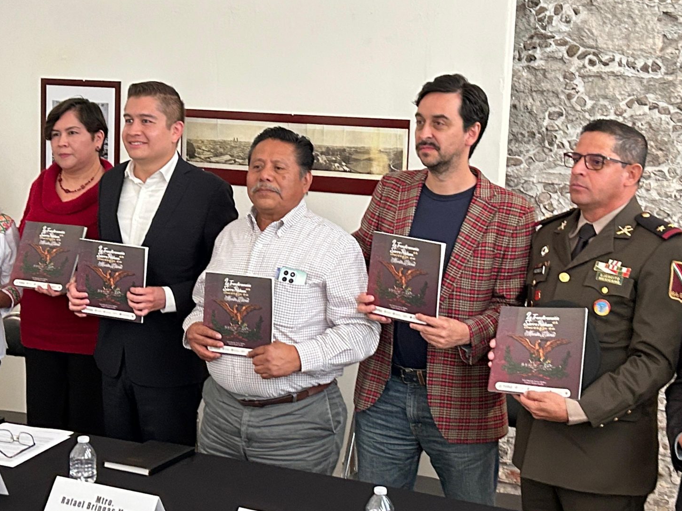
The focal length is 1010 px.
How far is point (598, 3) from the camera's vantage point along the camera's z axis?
14.1ft

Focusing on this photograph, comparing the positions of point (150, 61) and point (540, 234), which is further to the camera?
point (150, 61)

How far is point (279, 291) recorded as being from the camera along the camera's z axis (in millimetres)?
3074

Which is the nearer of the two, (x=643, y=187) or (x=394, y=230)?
(x=394, y=230)

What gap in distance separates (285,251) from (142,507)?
3.62 feet

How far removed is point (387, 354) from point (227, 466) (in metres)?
0.75

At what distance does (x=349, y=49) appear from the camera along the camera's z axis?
4600 mm

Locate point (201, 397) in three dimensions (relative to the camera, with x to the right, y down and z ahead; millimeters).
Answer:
(-484, 495, 3518)

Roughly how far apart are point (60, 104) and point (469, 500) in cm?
206

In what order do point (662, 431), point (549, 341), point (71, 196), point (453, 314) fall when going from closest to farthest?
point (549, 341) → point (453, 314) → point (71, 196) → point (662, 431)

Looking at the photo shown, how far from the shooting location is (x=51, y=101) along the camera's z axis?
5.23m

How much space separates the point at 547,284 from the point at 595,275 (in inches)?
6.0

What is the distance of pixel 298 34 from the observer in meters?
4.69

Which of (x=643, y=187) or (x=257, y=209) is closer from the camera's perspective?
(x=257, y=209)

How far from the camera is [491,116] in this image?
4.36m

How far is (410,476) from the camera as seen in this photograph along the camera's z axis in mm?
3302

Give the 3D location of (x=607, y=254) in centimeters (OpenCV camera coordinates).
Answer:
(71, 0, 274)

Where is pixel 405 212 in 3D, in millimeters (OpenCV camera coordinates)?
(203, -138, 3210)

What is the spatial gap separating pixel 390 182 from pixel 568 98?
4.74 feet

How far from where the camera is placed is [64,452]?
8.80 feet

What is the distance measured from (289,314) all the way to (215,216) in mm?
571

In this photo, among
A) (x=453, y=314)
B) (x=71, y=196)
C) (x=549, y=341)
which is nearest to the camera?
(x=549, y=341)

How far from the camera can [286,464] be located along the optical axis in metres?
3.07
